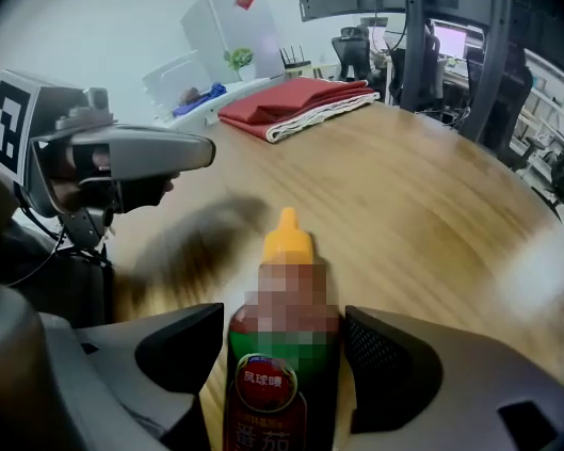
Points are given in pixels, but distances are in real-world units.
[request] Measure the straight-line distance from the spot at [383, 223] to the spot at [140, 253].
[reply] Around 30.1 centimetres, point to point.
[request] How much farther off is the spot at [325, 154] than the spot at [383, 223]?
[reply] by 7.5 centimetres
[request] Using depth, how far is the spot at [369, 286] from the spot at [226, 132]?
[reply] About 41.0 centimetres.
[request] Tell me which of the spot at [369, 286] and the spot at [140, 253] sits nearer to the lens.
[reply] The spot at [369, 286], by the look of it.
